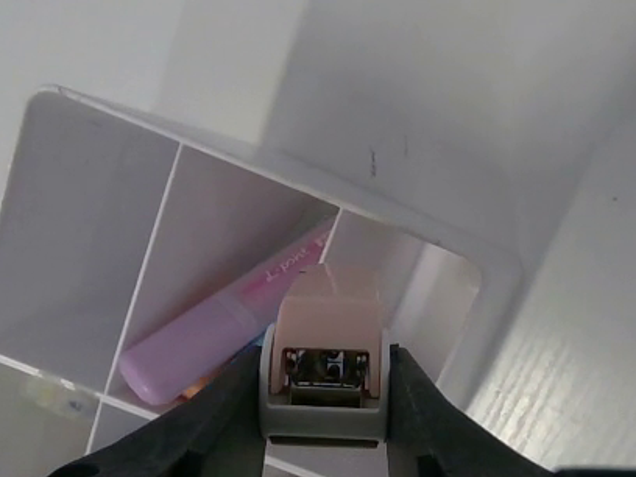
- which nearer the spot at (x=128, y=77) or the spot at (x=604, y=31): the spot at (x=604, y=31)
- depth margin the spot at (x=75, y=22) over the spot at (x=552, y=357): 13.5 cm
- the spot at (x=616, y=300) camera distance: 23.7 cm
